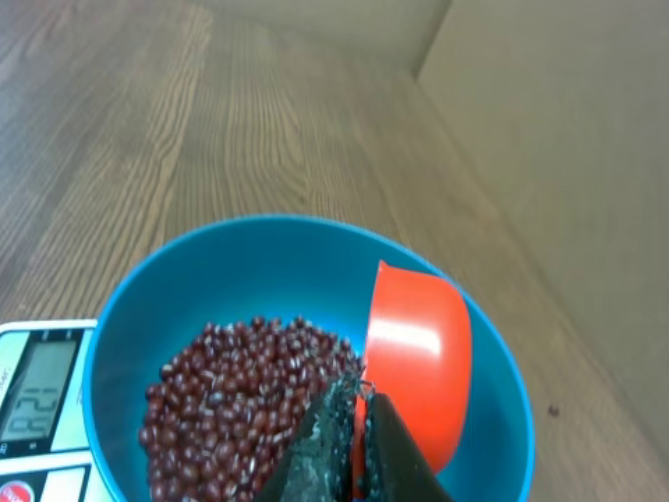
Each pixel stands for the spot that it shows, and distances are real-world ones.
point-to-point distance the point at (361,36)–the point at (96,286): 73.1 cm
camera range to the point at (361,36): 85.1 cm
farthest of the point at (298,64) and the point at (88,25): The point at (298,64)
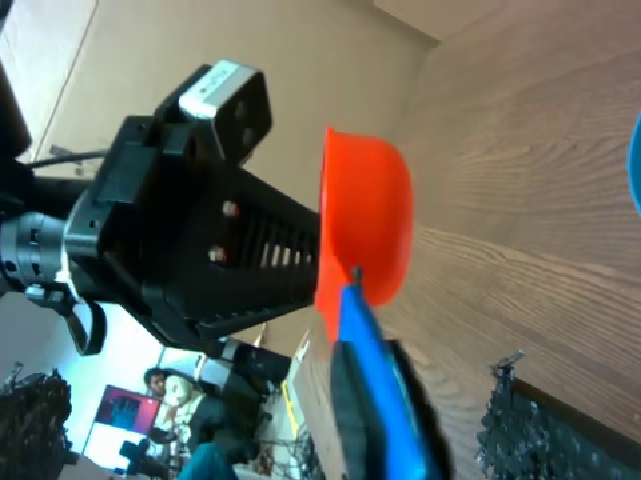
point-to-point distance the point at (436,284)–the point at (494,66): 34.2 cm
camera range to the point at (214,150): 20.4 cm
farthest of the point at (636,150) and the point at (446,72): The point at (446,72)
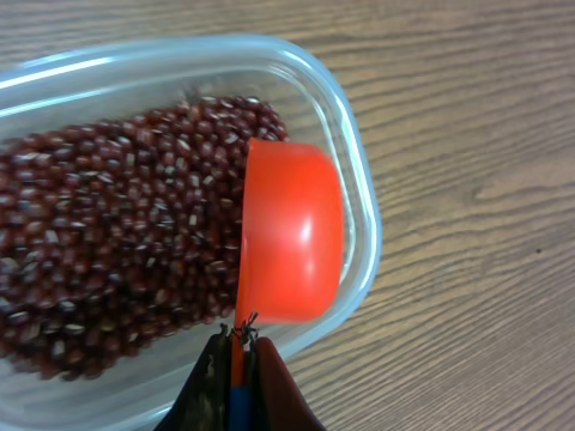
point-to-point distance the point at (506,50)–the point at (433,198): 13.1 cm
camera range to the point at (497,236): 29.4 cm
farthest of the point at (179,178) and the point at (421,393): The point at (421,393)
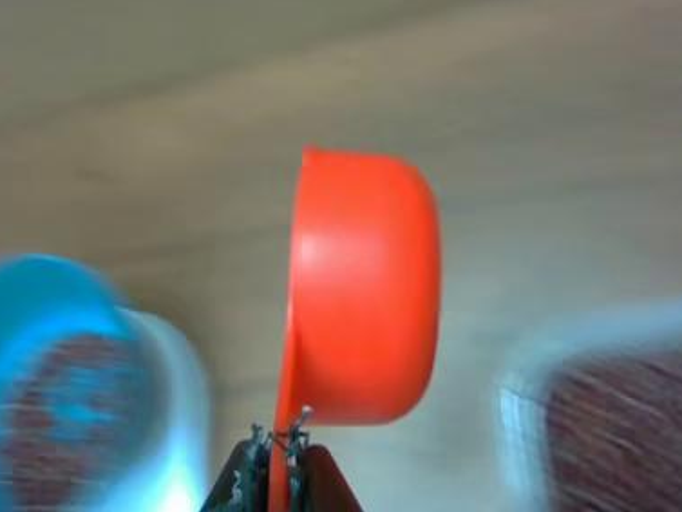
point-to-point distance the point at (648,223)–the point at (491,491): 17.8 cm
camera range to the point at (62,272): 32.2 cm
